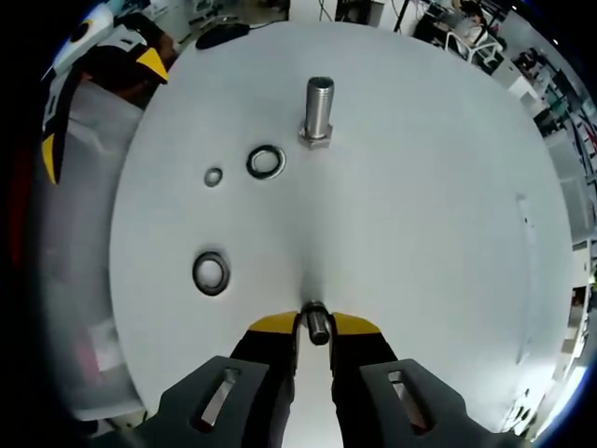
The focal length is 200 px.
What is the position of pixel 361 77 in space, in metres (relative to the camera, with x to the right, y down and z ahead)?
(0.073, -0.195, 0.196)

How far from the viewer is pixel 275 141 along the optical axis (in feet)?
0.56

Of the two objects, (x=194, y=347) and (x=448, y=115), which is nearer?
(x=194, y=347)

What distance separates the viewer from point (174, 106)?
0.611 ft

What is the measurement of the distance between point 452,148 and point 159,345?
38.6 cm

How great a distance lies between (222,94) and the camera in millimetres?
187

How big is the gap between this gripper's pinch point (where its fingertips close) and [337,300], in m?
0.03

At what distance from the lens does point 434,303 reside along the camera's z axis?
0.462 ft

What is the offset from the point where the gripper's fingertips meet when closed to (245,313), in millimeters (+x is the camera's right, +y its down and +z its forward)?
(-50, 4, 13)

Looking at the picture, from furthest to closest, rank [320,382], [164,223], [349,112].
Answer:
[349,112] > [164,223] > [320,382]

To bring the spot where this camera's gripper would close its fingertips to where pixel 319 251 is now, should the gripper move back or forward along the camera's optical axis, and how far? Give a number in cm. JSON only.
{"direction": "forward", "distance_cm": 2.4}

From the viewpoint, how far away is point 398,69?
0.21 m

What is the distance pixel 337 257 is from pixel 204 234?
0.11 meters

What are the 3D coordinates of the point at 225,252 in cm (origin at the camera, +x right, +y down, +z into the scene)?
(-6.4, 2.0, 14.8)

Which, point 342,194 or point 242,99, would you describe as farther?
point 242,99

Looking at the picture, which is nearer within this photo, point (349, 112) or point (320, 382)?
point (320, 382)

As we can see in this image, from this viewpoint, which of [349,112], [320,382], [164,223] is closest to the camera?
[320,382]

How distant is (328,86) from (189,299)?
0.19 m

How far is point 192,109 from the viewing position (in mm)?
183

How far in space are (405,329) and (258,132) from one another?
223 mm

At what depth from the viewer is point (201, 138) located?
0.565 feet

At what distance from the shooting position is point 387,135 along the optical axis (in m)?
0.17

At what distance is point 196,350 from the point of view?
0.424ft

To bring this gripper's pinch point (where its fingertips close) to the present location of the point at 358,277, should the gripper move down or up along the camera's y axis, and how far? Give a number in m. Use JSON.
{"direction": "up", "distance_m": 0.023}

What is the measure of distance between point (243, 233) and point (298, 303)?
69 millimetres

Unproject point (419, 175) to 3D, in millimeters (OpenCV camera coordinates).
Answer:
(111, -50, 166)

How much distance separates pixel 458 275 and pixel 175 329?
0.27 metres
